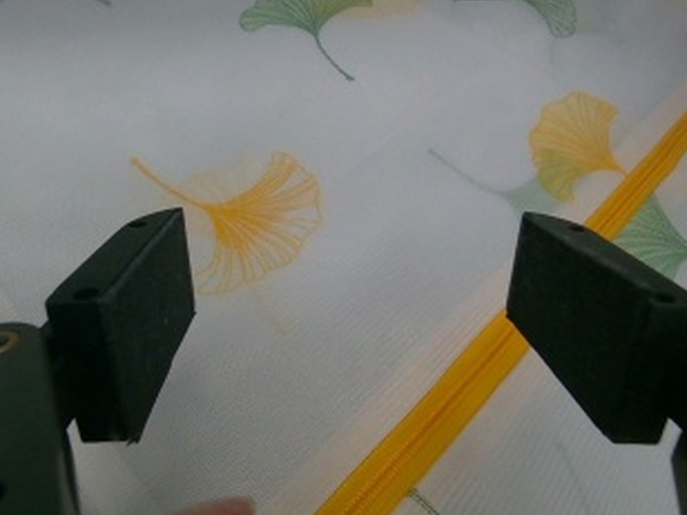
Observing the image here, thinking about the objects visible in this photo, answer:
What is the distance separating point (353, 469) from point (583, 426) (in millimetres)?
63

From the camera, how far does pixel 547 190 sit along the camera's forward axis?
169 mm

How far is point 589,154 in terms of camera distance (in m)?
0.181

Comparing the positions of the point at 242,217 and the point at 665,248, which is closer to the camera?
the point at 242,217

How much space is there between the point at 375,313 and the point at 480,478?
0.159 feet

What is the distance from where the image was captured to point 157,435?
0.366ft

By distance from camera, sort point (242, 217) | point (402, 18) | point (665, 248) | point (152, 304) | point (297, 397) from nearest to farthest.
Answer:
1. point (152, 304)
2. point (297, 397)
3. point (242, 217)
4. point (665, 248)
5. point (402, 18)

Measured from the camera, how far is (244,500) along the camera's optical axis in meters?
0.108

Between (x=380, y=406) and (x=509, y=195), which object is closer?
(x=380, y=406)

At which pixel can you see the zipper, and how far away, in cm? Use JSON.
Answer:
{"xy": [471, 377], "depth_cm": 13.2}

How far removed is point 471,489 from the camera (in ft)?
0.387

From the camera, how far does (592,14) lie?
0.734 ft

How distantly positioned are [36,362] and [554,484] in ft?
0.389

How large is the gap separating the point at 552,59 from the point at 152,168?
0.546 feet

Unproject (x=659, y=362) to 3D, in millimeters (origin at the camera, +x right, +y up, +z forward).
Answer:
(44, -15, 70)

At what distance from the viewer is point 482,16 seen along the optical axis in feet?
0.693

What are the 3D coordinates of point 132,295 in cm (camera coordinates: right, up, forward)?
(-3.3, -0.6, 7.4)

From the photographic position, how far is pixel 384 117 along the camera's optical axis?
0.174 meters
